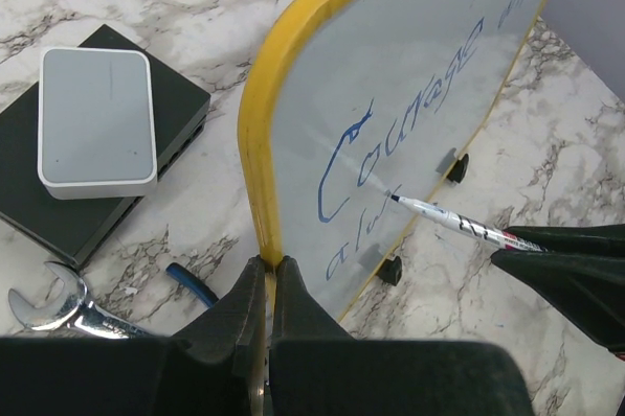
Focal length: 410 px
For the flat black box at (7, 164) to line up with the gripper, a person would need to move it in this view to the right.
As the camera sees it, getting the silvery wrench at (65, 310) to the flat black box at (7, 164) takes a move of 2.6cm left, 10.0cm up and 2.2cm back.
